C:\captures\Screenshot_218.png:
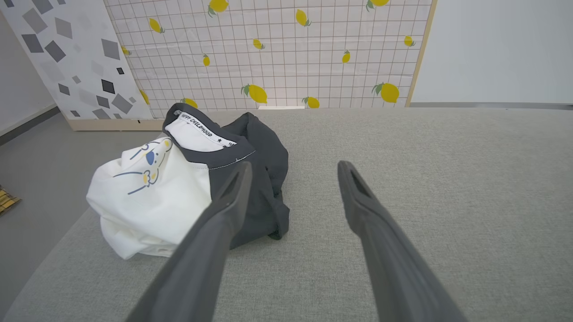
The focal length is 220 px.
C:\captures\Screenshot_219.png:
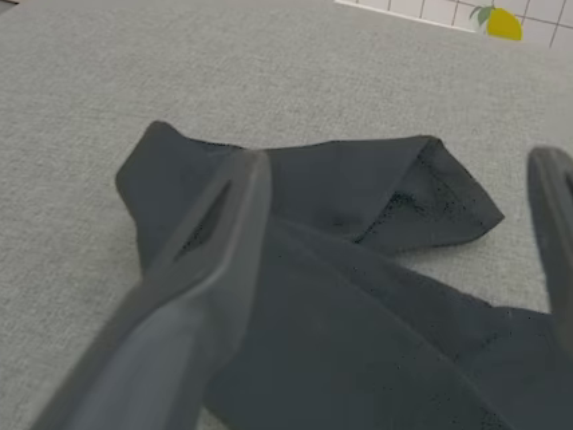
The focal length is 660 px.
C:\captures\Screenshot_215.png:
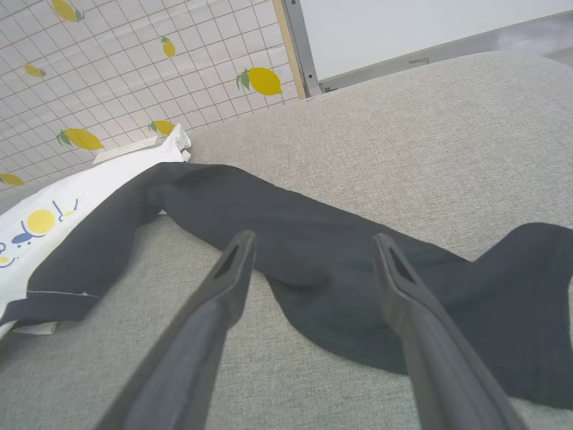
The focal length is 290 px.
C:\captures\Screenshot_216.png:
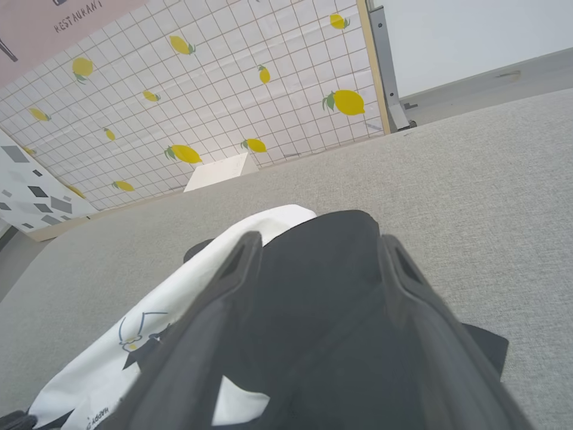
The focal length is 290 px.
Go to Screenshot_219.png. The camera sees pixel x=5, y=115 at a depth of 0.309 m.
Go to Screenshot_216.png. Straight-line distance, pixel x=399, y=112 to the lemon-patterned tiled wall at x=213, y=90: 0.593 m.
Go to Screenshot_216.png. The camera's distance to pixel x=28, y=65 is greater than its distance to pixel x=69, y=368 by 0.605 m.
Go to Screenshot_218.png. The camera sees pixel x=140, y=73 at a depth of 0.955 m.
